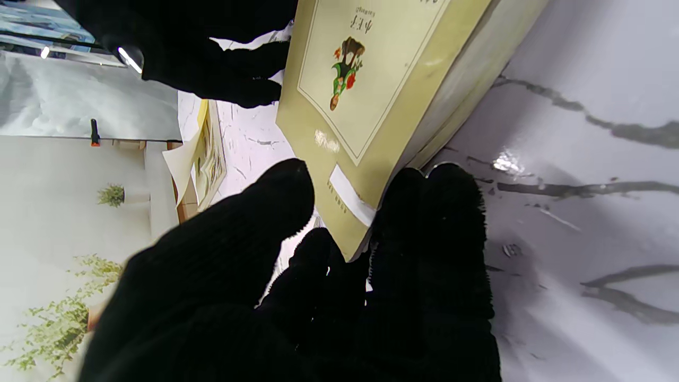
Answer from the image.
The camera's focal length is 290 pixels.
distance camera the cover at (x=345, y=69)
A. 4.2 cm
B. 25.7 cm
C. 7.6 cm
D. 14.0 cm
D. 14.0 cm
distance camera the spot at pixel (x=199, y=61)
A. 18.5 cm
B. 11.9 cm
A. 18.5 cm
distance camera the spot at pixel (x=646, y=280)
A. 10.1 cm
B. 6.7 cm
B. 6.7 cm
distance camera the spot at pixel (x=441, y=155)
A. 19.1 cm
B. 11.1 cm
B. 11.1 cm
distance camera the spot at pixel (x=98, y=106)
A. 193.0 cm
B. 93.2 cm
A. 193.0 cm
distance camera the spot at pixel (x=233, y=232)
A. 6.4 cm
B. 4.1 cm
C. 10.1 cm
A. 6.4 cm
